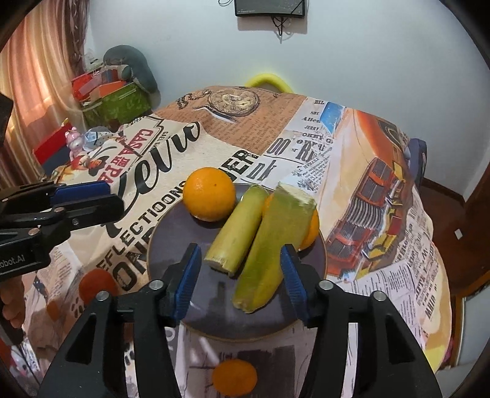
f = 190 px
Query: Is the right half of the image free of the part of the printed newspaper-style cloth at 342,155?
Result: no
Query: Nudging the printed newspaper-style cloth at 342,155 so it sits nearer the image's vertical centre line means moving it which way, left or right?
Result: left
